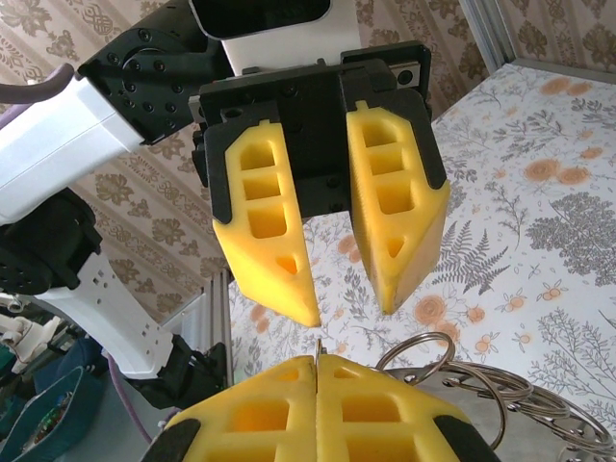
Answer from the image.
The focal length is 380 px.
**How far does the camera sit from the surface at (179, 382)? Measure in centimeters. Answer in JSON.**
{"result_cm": 52.7}

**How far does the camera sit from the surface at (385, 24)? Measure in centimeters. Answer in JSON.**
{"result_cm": 67.9}

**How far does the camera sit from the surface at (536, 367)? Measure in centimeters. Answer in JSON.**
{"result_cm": 35.1}

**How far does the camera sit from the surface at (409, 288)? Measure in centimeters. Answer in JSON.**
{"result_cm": 11.0}

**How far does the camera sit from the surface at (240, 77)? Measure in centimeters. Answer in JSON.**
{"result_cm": 14.2}

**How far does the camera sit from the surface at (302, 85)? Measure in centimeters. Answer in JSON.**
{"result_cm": 13.8}

